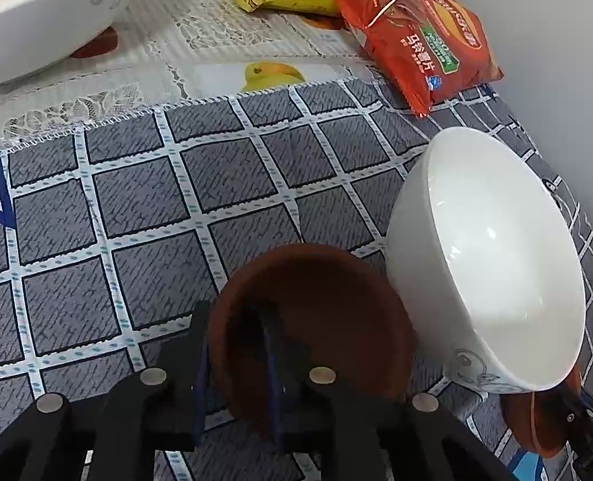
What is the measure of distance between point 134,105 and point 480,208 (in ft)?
0.624

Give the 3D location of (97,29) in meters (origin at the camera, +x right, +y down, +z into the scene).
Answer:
(-0.109, -0.122, 0.141)

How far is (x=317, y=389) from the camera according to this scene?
0.247 feet

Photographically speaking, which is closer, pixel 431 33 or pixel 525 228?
pixel 525 228

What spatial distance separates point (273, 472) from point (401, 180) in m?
0.163

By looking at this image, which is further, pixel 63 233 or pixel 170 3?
pixel 170 3

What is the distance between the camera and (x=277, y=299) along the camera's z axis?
13.0cm

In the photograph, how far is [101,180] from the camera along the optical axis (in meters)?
0.130

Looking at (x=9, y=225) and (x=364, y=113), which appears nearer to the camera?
(x=9, y=225)

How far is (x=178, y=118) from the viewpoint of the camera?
0.512 ft

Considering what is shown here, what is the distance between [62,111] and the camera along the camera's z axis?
135mm

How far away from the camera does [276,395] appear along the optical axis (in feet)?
0.245

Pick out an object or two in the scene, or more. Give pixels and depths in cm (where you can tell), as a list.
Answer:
- red crisp bag [424, 42]: 20.2 cm
- white lace cloth [49, 103]
- large white bowl [22, 9]: 8.6 cm
- dark brown small bowl [330, 311]: 13.1 cm
- plain white bowl [490, 256]: 16.6 cm
- grey checked tablecloth [77, 256]: 11.5 cm

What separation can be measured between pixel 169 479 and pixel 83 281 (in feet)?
0.272

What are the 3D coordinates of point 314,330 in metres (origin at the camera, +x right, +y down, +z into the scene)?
(0.008, 0.035, 0.131)

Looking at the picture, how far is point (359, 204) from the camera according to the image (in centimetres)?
17.2

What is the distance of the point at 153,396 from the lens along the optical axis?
2.63 inches

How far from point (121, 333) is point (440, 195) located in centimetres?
15.3
